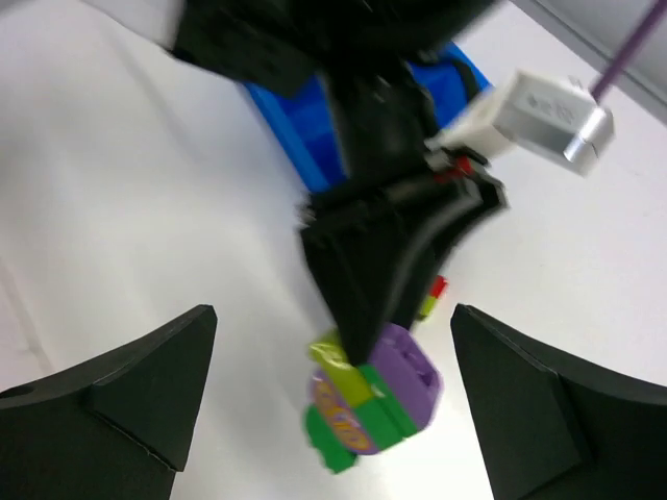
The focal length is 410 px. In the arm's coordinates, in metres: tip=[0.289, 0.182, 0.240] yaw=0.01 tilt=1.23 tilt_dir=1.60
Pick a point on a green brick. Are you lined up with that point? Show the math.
Green brick: pixel (390, 403)
Going straight down, the gripper lands at: (341, 352)
Gap right in the image ≈ 0.029 m
Gap up in the image ≈ -0.028 m
Image right, in the arm's axes = (cos(yaw), sin(yaw)) = (cos(0.01), sin(0.01)) = (1.000, 0.010)
Image up, in the arm's axes = (-sin(yaw), cos(yaw)) = (-0.010, 1.000)
Move = gap right · image right + gap up · image up = 0.029 · (1.000, 0.010) + (-0.028) · (-0.010, 1.000) = (0.029, -0.028) m
New position = tip + move = (0.289, 0.182) + (0.029, -0.028) = (0.318, 0.154) m
Distance to move = √(0.029² + (-0.028)²) = 0.040 m
Lined up (within 0.02 m)? 0.040 ≥ 0.02, so no
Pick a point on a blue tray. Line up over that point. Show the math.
Blue tray: pixel (309, 114)
Going straight down, the gripper lands at: (341, 352)
Gap right in the image ≈ -0.040 m
Gap up in the image ≈ 0.294 m
Image right, in the arm's axes = (cos(yaw), sin(yaw)) = (cos(0.01), sin(0.01)) = (1.000, 0.010)
Image up, in the arm's axes = (-sin(yaw), cos(yaw)) = (-0.010, 1.000)
Move = gap right · image right + gap up · image up = -0.040 · (1.000, 0.010) + 0.294 · (-0.010, 1.000) = (-0.043, 0.294) m
New position = tip + move = (0.289, 0.182) + (-0.043, 0.294) = (0.246, 0.476) m
Distance to move = √((-0.043)² + 0.294²) = 0.297 m
Already lined up (within 0.02 m)? 0.297 ≥ 0.02, so no
